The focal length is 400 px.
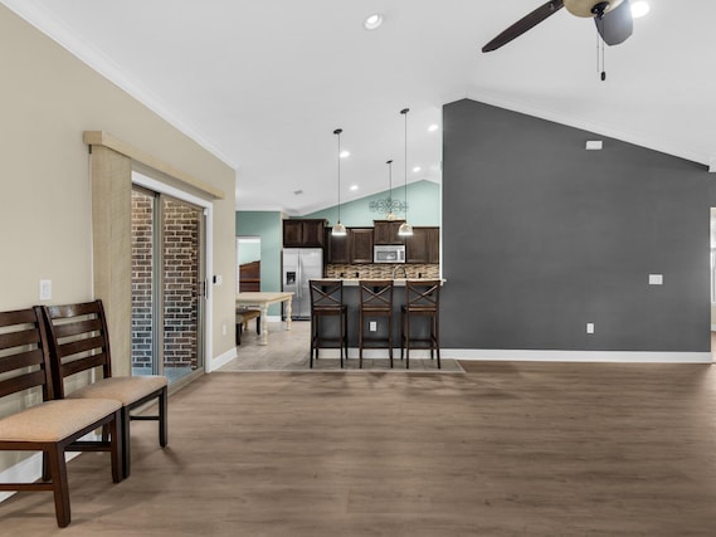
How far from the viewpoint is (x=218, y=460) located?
95.0 inches

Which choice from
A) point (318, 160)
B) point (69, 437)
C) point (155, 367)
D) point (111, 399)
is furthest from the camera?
point (318, 160)

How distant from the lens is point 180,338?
4176 mm

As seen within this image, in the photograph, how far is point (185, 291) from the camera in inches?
164

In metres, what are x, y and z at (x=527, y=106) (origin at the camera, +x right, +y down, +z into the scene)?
(2.15, -2.05, 4.98)

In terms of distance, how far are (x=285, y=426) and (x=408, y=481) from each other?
1103mm

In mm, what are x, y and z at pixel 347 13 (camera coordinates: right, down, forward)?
(-76, -1942, 3011)

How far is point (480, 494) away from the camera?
2040mm

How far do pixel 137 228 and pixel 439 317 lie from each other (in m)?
3.46

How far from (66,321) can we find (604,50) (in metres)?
4.89

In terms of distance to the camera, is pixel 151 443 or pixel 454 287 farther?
pixel 454 287

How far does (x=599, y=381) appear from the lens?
4038mm

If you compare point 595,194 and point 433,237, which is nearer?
point 595,194

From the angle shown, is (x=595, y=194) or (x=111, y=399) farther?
(x=595, y=194)

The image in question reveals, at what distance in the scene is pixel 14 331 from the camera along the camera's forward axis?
2.11 meters

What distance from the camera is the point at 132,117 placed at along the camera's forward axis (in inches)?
121

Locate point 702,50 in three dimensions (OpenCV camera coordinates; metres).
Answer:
(3.04, -1.92, 3.44)

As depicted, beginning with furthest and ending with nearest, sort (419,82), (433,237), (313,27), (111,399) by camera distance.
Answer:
(433,237) > (419,82) > (313,27) > (111,399)

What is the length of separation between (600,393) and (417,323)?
207 centimetres

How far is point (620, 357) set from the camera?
4913 mm

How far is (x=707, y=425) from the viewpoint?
115 inches

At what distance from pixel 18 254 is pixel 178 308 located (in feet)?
6.64

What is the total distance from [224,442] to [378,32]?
341cm
